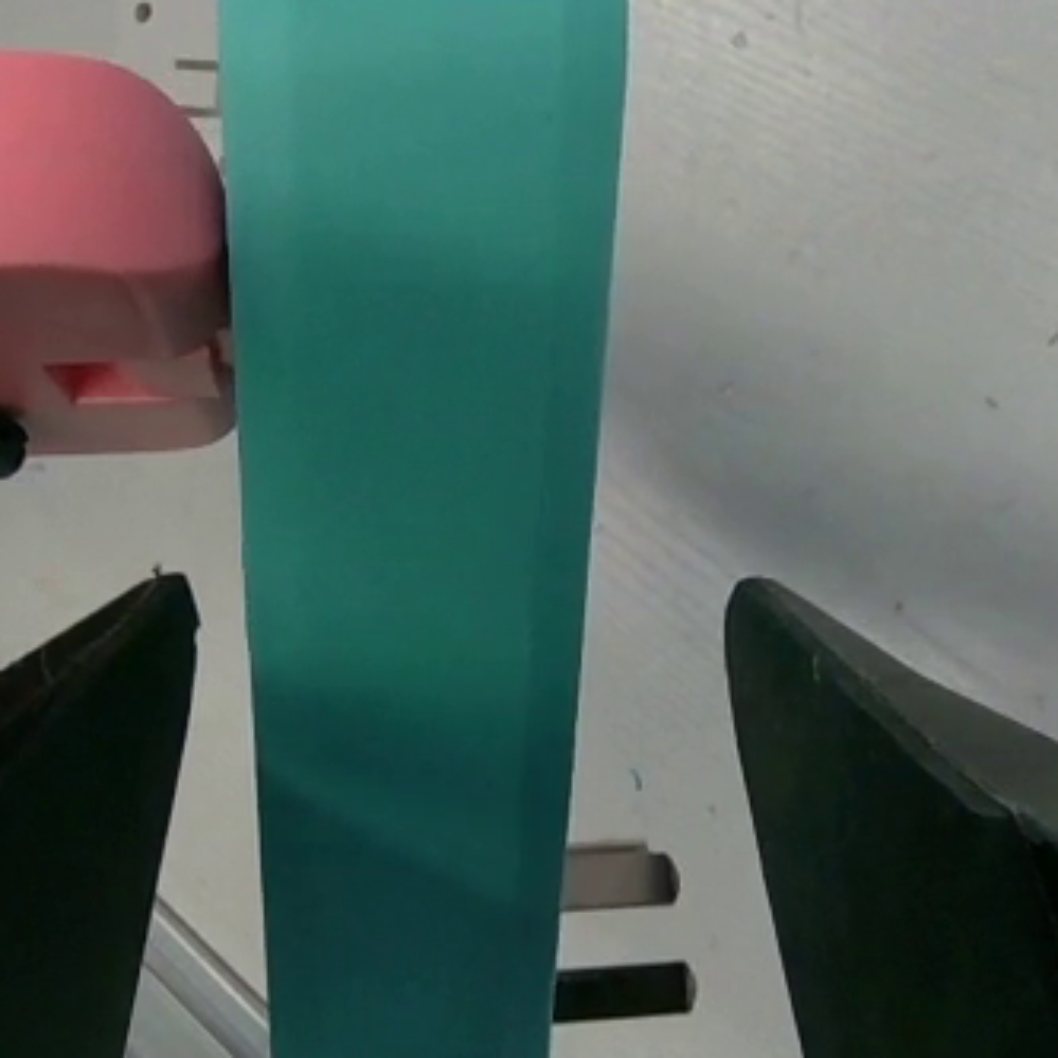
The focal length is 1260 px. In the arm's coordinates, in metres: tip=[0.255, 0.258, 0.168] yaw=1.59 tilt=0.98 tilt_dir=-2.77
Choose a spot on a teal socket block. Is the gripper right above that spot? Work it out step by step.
Teal socket block: at (414, 468)
Going straight down, the gripper lands at: (458, 605)
Gap right in the picture ≈ 0.019 m, ignoring height (the point only appears left of the landing spot because of the viewpoint)
Gap up in the picture ≈ 0.016 m
Picture right, in the arm's axes = (cos(yaw), sin(yaw)) = (cos(1.59), sin(1.59)) = (-0.019, 1.000)
Picture up, in the arm's axes = (-sin(yaw), cos(yaw)) = (-1.000, -0.019)
Move = gap right × picture right + gap up × picture up = 0.019 × (-0.019, 1.000) + 0.016 × (-1.000, -0.019) = (-0.016, 0.019) m
Goal = tip + move = (0.255, 0.258) + (-0.016, 0.019) = (0.239, 0.277) m
Length of the move = √((-0.016)² + 0.019²) = 0.025 m
Lined up (within 0.02 m)? 0.025 ≥ 0.02, so no
